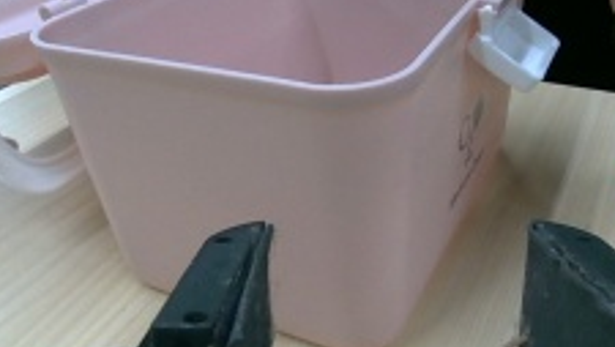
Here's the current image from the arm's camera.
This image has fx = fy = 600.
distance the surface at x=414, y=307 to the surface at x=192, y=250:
10.4 centimetres
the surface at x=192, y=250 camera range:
25.9 centimetres
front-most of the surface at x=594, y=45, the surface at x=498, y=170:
The surface at x=498, y=170
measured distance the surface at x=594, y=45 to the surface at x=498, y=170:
56.3 centimetres
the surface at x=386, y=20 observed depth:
38.5 centimetres
